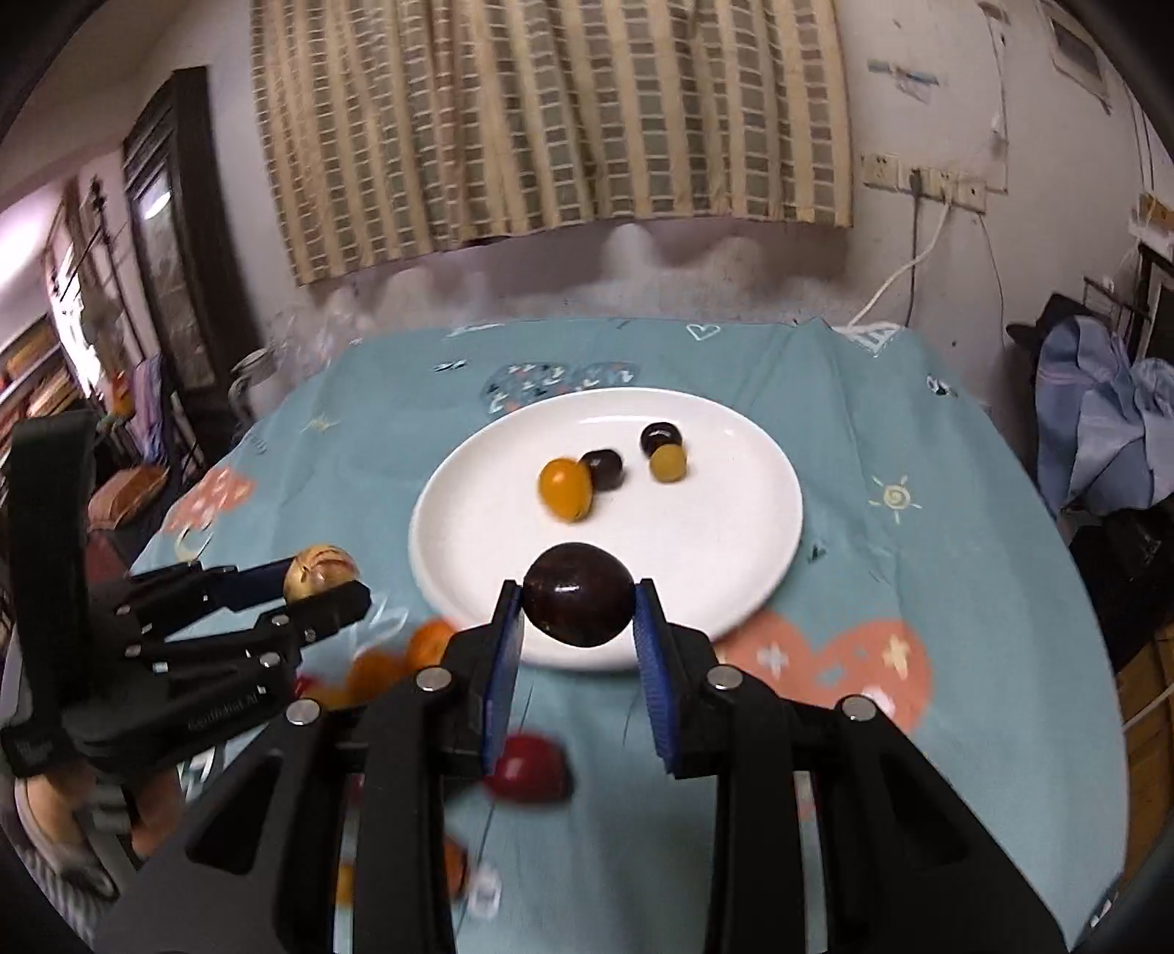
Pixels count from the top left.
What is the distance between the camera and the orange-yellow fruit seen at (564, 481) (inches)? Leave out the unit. 11.8
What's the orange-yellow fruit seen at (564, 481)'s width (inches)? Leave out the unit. 1.4
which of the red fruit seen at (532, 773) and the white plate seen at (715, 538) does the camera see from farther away white plate
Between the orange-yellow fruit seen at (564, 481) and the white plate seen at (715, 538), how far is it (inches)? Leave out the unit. 4.2
